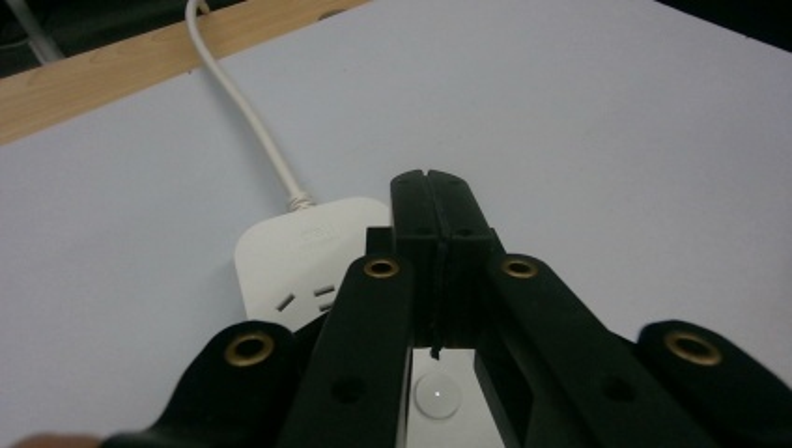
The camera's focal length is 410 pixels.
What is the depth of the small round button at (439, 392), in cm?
12.8
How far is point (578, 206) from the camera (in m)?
0.228
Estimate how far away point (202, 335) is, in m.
0.170
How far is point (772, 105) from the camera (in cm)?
29.7
